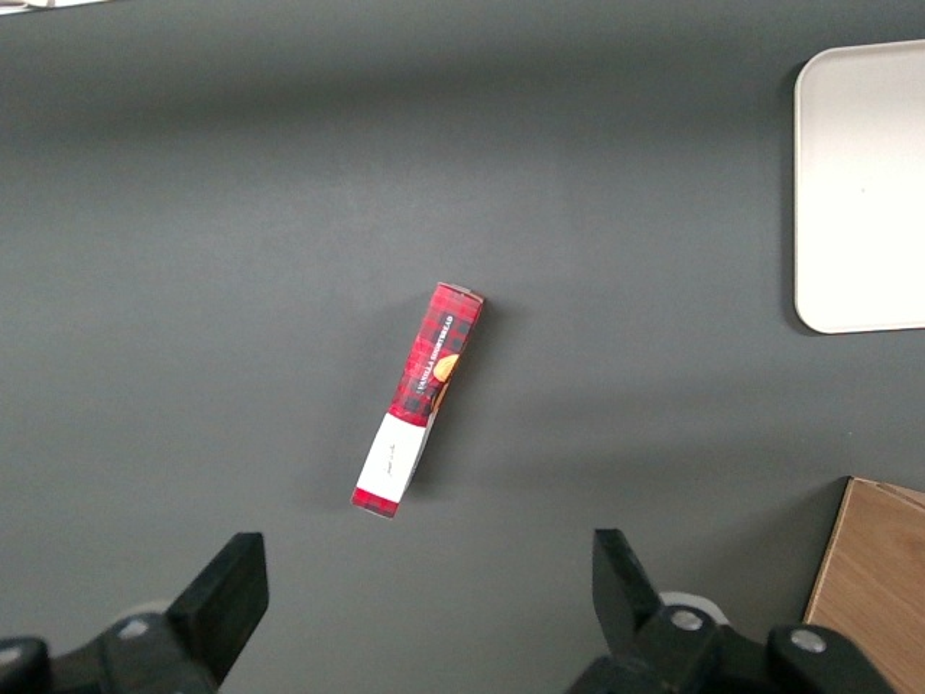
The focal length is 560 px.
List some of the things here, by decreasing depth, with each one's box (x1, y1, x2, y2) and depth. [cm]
1. white plastic tray: [795, 40, 925, 333]; 51.6 cm
2. brown wooden box: [805, 479, 925, 694]; 50.4 cm
3. red and white box: [351, 283, 484, 518]; 48.5 cm

